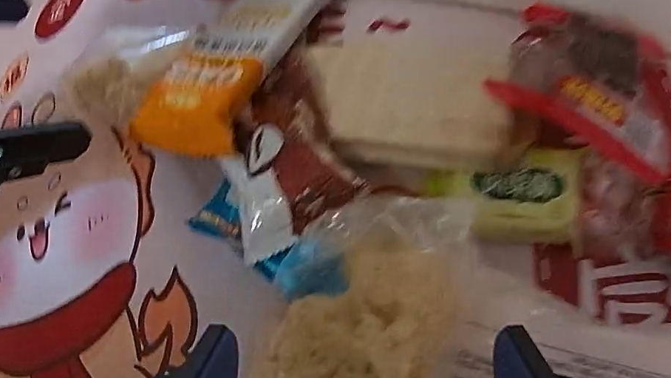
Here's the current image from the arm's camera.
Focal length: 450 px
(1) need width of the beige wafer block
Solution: approx. 7.6cm
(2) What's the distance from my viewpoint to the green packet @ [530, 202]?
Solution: approx. 16.4cm
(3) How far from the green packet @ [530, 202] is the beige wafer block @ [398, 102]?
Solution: approx. 6.4cm
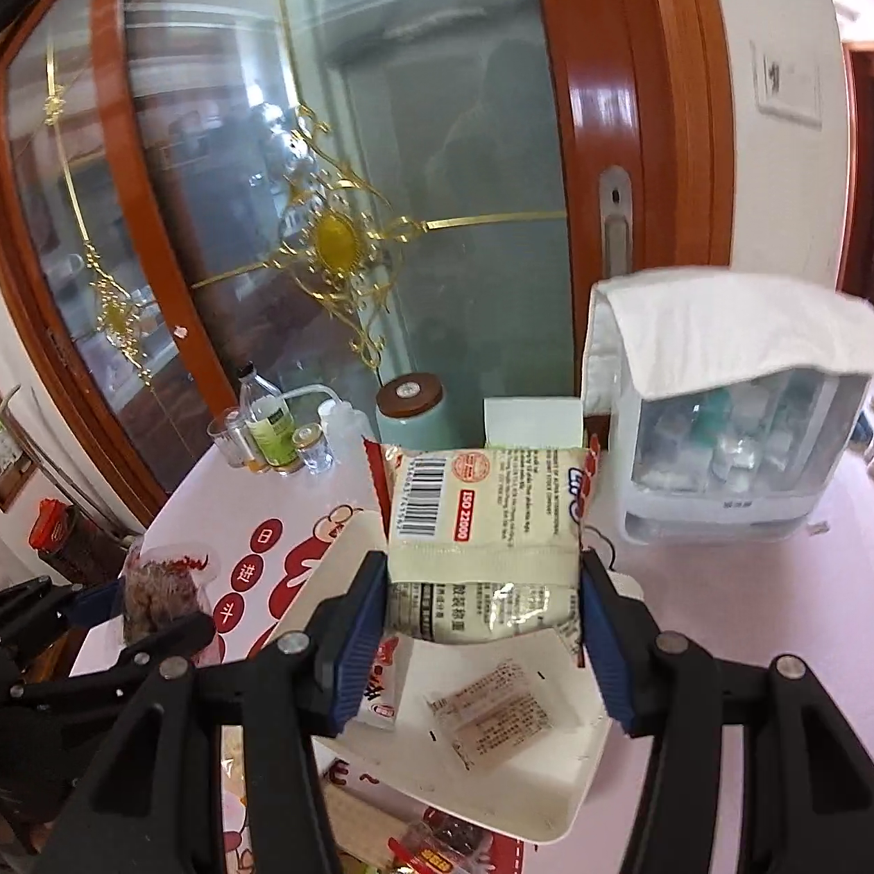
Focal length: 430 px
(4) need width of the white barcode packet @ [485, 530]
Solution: approx. 4.8cm
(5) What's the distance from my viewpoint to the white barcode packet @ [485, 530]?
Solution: approx. 10.4cm
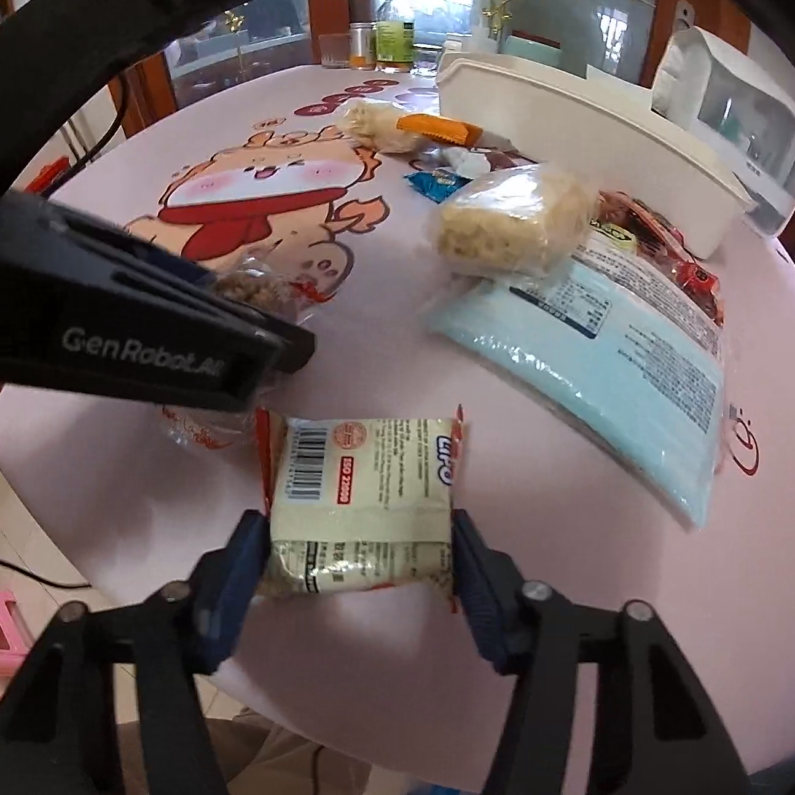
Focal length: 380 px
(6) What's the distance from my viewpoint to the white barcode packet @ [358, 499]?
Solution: approx. 10.9cm
